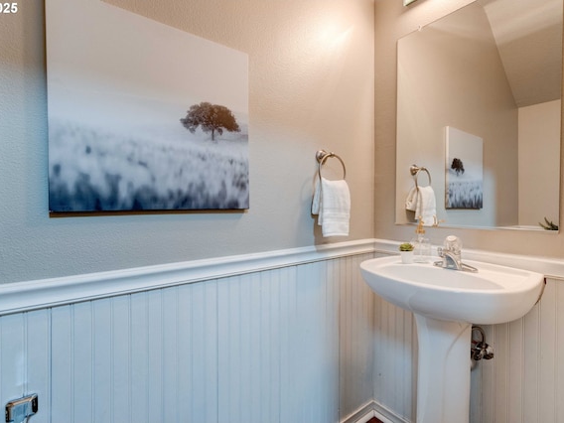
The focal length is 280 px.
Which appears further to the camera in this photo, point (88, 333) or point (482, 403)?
point (482, 403)

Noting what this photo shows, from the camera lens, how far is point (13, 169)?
2.43 feet

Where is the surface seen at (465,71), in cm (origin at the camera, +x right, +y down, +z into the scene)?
(86, -65, 130)

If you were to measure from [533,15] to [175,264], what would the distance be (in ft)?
5.25

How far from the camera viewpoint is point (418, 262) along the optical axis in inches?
49.3

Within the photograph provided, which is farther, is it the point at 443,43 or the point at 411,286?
the point at 443,43

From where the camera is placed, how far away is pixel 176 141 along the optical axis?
95 cm

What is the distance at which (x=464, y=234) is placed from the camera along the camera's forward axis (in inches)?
49.5

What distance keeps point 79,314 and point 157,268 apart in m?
0.23

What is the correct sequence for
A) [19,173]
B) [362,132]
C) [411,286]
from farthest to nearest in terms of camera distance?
[362,132] → [411,286] → [19,173]

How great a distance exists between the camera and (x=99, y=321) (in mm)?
853

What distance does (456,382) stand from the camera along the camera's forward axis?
42.0 inches

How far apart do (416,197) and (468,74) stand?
61 centimetres

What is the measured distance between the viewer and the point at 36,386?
770mm

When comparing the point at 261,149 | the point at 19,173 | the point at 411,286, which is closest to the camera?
the point at 19,173

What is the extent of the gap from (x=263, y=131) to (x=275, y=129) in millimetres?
61

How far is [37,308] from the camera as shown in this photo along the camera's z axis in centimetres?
77

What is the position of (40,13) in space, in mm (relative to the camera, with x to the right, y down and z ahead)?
(-633, -520, 763)

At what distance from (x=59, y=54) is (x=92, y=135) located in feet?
0.71

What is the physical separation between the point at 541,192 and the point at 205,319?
1.32 m

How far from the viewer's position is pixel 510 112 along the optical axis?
1140 millimetres

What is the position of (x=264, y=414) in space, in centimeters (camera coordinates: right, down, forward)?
(-7, 84, 118)

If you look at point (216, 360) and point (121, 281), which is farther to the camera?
point (216, 360)
